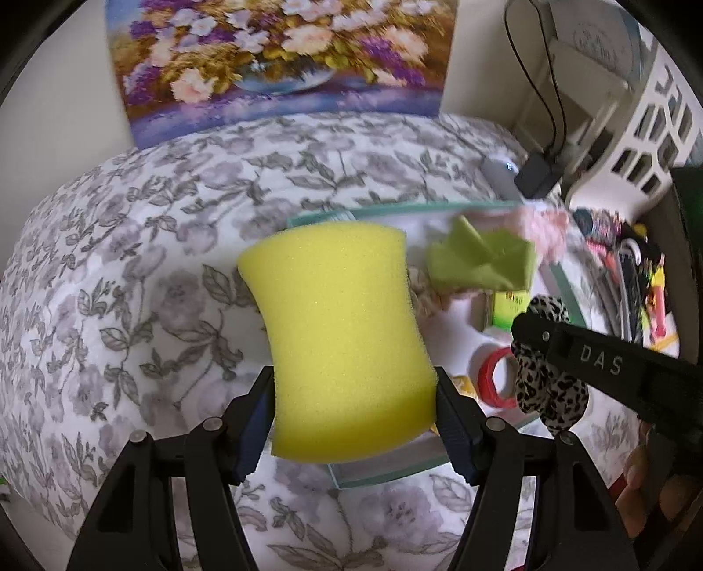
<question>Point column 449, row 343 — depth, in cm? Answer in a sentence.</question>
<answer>From where the picture was taken, point column 449, row 343 is about 23.0 cm away.</answer>
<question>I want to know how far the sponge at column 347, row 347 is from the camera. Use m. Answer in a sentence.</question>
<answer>The sponge at column 347, row 347 is at a depth of 0.096 m.</answer>
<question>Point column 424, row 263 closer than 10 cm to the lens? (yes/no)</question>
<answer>No</answer>
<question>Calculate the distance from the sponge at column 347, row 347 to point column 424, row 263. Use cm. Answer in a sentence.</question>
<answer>Measured in 3D, the distance from the sponge at column 347, row 347 to point column 424, row 263 is 19.2 cm.</answer>
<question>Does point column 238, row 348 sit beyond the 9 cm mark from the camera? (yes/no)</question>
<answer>Yes</answer>
